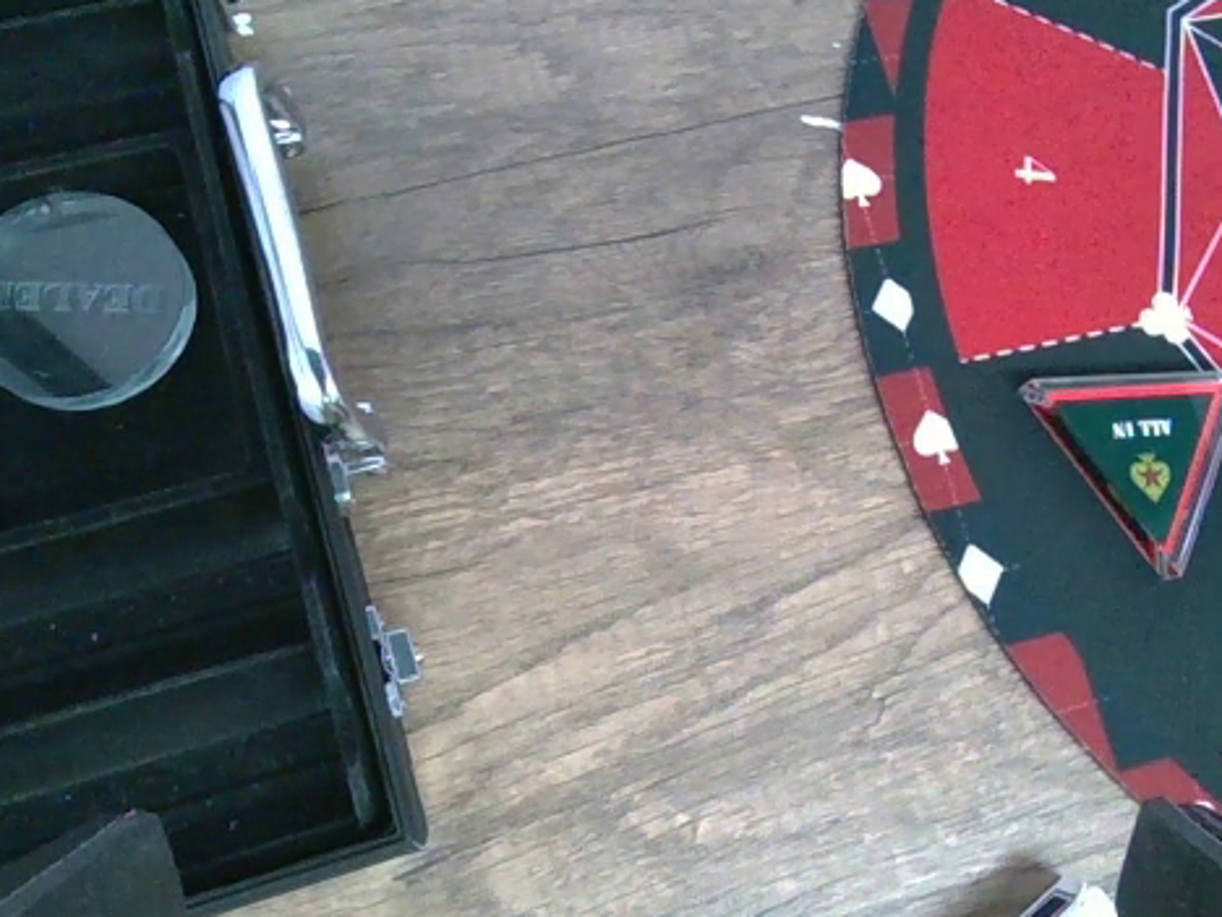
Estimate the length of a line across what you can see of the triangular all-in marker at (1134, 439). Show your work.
True span ≈ 5.1 cm
Edge pixels: (1132, 376), (1138, 546)
Apparent span = sqrt((1138 - 1132)^2 + (546 - 376)^2) = 170 px
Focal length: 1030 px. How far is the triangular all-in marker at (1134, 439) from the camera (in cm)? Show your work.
Depth = focal length * true span / apparent span = 1030 * 5.1 / 170 = 30.9 cm
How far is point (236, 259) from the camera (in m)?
0.251
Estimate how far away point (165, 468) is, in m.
0.272
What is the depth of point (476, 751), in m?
0.272
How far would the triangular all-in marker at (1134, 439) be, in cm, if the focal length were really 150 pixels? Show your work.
Depth = focal length * true span / apparent span = 150 * 5.1 / 170 = 4.5 cm
